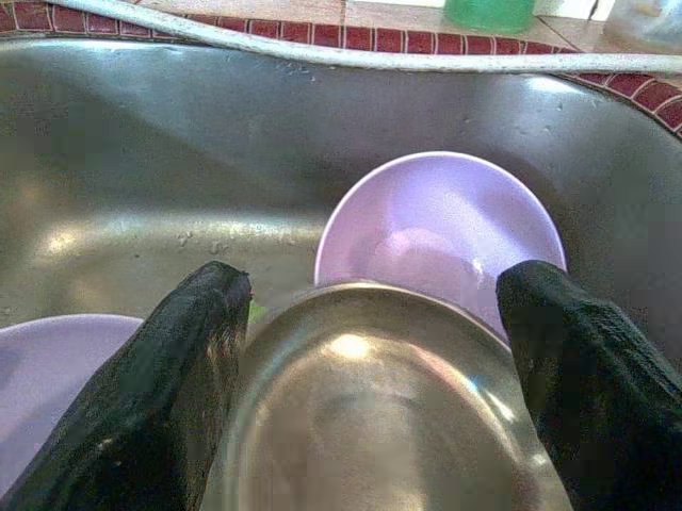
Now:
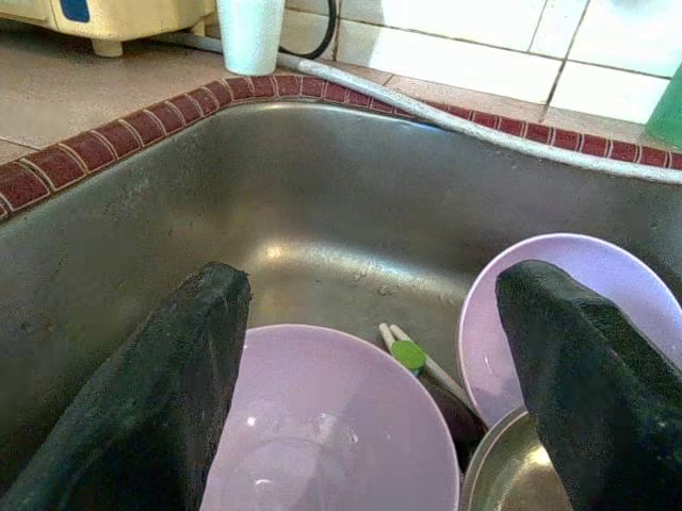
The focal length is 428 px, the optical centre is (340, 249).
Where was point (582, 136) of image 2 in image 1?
[375, 31]
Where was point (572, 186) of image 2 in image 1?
[376, 91]
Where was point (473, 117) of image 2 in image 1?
[250, 27]
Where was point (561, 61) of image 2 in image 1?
out of view
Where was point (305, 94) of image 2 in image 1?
[26, 27]
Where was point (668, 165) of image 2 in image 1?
[465, 51]
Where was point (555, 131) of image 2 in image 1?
[345, 30]
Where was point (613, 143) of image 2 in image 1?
[408, 34]
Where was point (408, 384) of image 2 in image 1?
hidden
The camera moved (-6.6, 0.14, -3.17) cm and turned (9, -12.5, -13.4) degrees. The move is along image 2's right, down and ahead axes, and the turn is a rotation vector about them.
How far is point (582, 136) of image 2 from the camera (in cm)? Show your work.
Same point in image 1: (375, 31)
Lens distortion: small
Corrected for the turn = (375, 31) rotated by (-9, 12.5, 13.4) degrees = (509, 125)
Disparity in x = 509 - 582 = -73 px
Pixels from centre = 509 - 340 = 169 px
Depth = (focal length * move right - pixels from centre * move ahead) / disparity = (428 * (-6.6) - 169 * (-3.17)) / (-73) = (-2824.8 - (-535.73)) / (-73) = -2289.07 / (-73) = 31.4 cm
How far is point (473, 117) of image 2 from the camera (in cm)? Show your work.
Same point in image 1: (250, 27)
Lens distortion: small
Corrected for the turn = (250, 27) rotated by (-9, 12.5, 13.4) degrees = (389, 105)
Disparity in x = 389 - 473 = -84 px
Pixels from centre = 389 - 340 = 49 px
Depth = (focal length * move right - pixels from centre * move ahead) / disparity = (428 * (-6.6) - 49 * (-3.17)) / (-84) = (-2824.8 - (-155.33)) / (-84) = -2669.47 / (-84) = 31.8 cm
